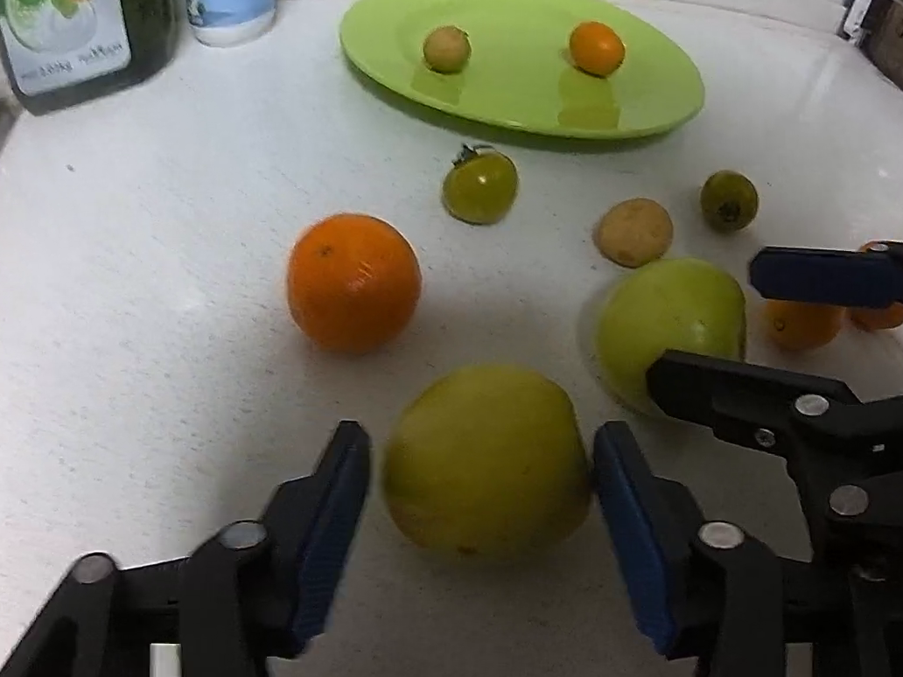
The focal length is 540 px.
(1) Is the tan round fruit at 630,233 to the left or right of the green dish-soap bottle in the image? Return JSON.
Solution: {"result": "right"}
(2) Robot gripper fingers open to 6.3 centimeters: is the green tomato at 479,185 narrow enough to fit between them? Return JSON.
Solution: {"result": true}
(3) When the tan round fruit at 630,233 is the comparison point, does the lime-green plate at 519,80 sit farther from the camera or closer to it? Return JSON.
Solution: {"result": "farther"}
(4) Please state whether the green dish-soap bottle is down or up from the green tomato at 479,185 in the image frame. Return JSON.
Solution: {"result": "up"}
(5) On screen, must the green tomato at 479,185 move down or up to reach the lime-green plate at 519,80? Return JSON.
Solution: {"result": "up"}
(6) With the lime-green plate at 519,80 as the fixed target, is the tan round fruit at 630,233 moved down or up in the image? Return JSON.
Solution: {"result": "up"}
